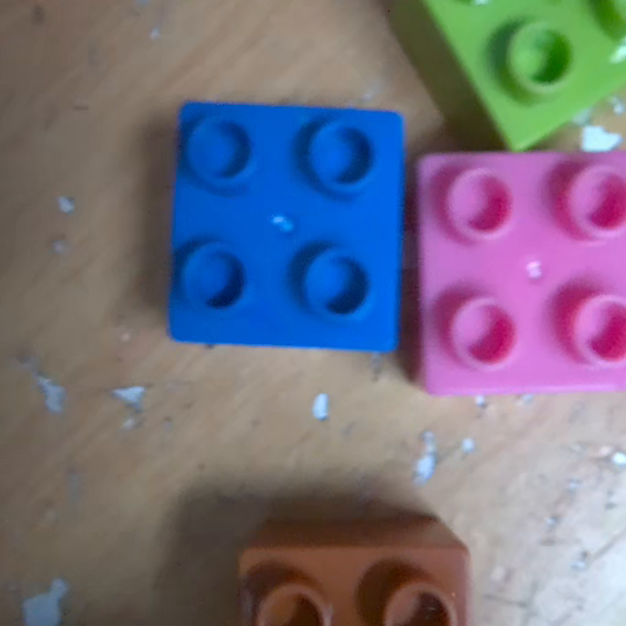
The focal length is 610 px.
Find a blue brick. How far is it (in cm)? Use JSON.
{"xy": [288, 177], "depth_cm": 8.0}
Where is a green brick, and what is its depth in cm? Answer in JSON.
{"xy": [544, 10], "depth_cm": 8.4}
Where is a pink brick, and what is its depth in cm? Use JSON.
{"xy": [532, 223], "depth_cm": 8.3}
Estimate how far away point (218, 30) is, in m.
0.10
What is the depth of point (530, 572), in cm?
10.2
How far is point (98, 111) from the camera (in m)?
0.10
